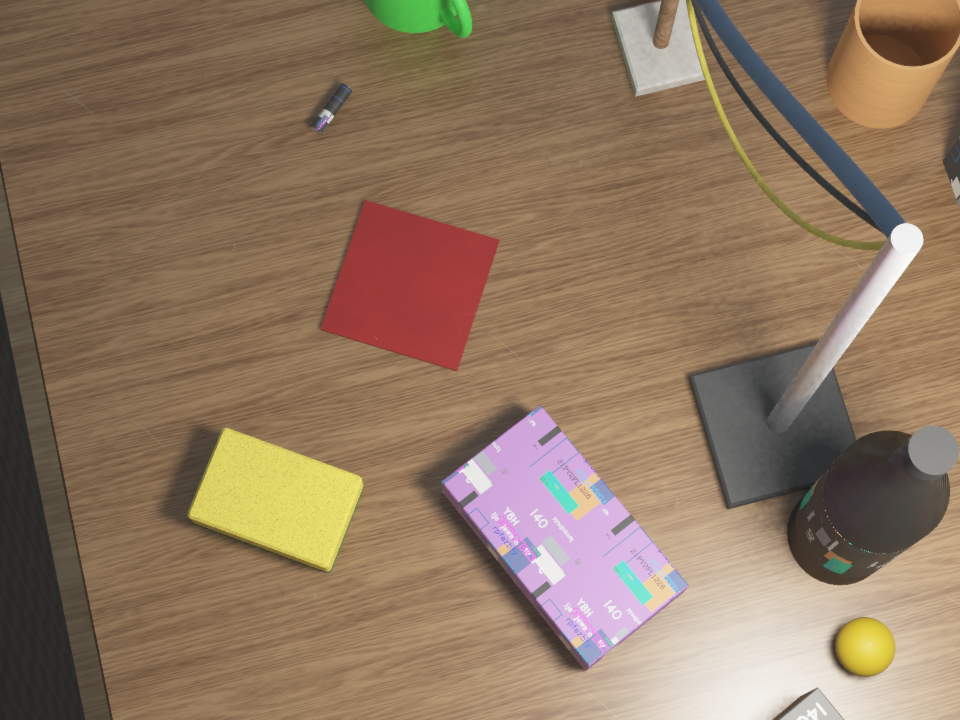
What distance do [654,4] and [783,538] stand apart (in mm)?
436

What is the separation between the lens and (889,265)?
1.013 m

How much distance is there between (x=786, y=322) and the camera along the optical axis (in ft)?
4.742

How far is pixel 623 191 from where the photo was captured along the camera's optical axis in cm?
147.2

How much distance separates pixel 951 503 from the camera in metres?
1.410

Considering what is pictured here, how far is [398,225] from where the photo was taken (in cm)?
146.0

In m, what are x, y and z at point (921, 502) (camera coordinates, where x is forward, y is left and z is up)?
(1.178, -0.277, -0.089)

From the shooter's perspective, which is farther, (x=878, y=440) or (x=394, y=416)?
(x=394, y=416)

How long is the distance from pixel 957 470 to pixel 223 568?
0.555 meters

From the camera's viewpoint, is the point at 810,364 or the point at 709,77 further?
the point at 709,77

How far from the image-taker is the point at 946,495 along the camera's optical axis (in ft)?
3.974

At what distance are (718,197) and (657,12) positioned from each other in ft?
0.518

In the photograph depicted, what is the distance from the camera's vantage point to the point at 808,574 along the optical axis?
139.5cm

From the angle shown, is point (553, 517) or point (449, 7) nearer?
point (553, 517)

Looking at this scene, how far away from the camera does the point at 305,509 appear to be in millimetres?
1375

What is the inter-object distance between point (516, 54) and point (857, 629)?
523 mm

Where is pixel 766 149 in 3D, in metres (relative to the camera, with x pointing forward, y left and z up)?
(1.481, -0.226, 0.166)
